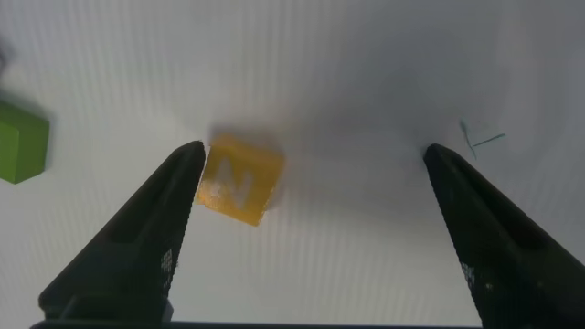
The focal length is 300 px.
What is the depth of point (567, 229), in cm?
13.0
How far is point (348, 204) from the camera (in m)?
0.137
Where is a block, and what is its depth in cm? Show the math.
Position in the image: (242, 170)
Edge pixels: (225, 214), (250, 145)
Apparent size = sqrt((250 - 225)**2 + (214 - 145)**2) = 73 px
Real size ~ 3.1 cm
Depth = focal length * real size / apparent size = 300 * 3.1 / 73 = 12.7 cm
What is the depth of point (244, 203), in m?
0.124
